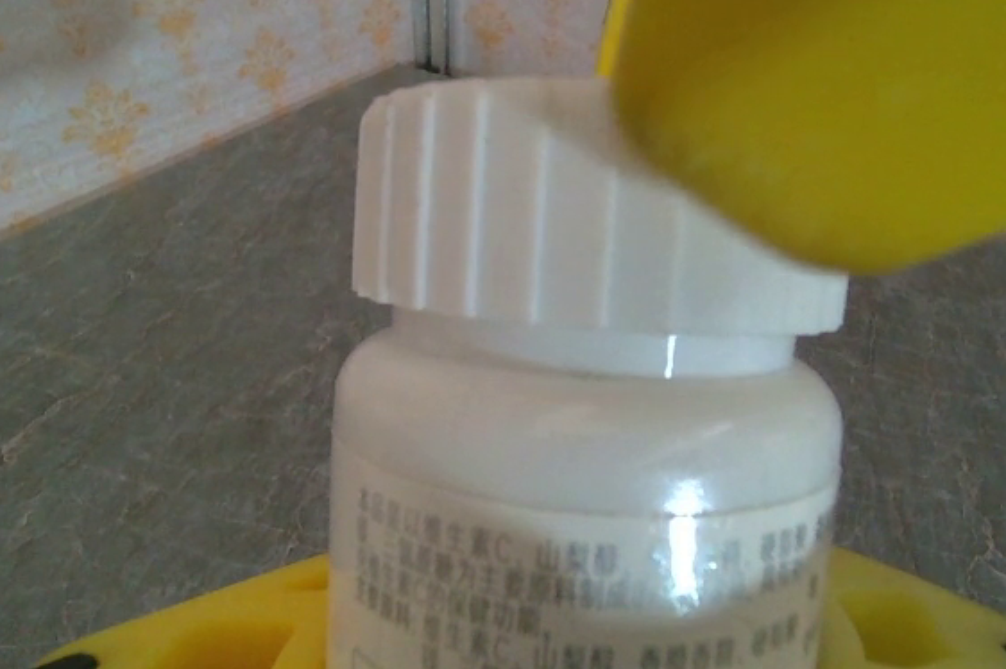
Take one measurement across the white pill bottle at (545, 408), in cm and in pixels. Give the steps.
Real span ≈ 4.4 cm
Endpoints: (335, 402), (839, 417)
Span in pixels = √((839 − 335)² + (417 − 402)²) = 504 px
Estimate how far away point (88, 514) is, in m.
0.275
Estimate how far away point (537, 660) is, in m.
0.050
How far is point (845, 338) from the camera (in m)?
0.400
